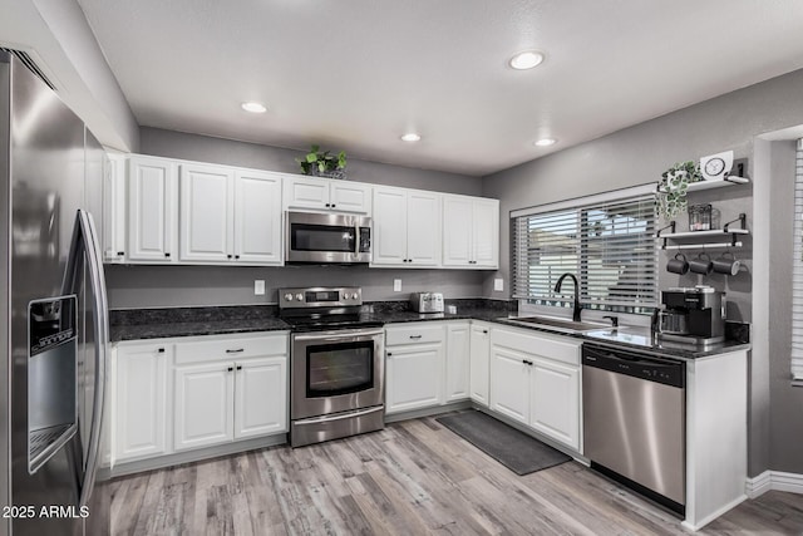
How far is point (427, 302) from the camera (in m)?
4.061
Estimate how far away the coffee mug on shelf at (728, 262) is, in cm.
242.2
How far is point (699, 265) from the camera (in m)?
2.527
